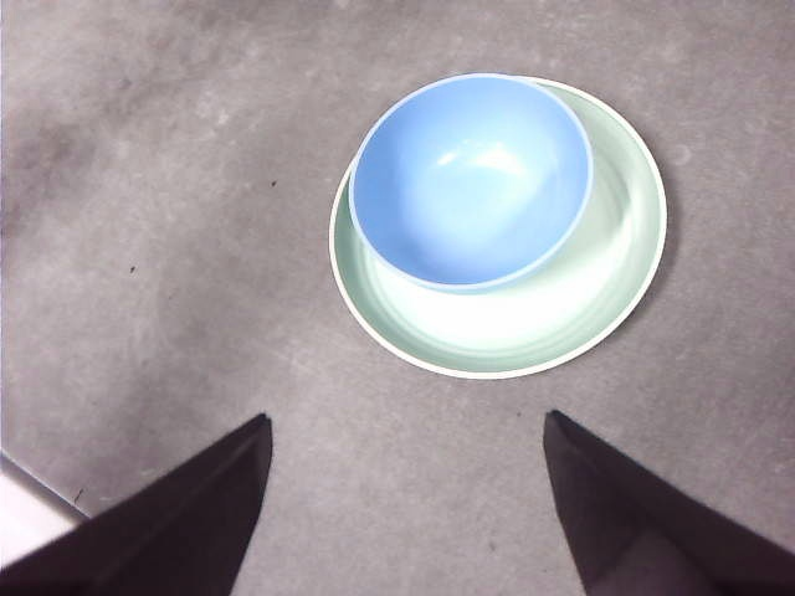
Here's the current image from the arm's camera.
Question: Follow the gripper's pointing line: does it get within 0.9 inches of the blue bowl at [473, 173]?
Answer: No

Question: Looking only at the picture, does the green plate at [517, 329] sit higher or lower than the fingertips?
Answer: Higher

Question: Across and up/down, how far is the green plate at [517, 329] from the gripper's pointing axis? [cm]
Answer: Right by 6 centimetres, down by 7 centimetres

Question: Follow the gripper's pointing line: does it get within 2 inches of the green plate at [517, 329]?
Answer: No

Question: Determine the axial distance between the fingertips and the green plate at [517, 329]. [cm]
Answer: 20 centimetres

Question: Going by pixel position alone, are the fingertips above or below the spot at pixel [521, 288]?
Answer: Below

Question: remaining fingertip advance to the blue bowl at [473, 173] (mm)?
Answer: 279 millimetres

